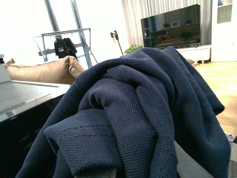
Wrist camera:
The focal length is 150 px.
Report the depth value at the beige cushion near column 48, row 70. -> 729mm
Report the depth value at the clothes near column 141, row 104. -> 67mm
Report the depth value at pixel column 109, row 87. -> 75mm
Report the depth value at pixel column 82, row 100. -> 85mm
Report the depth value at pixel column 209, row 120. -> 94mm
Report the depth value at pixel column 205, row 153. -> 86mm
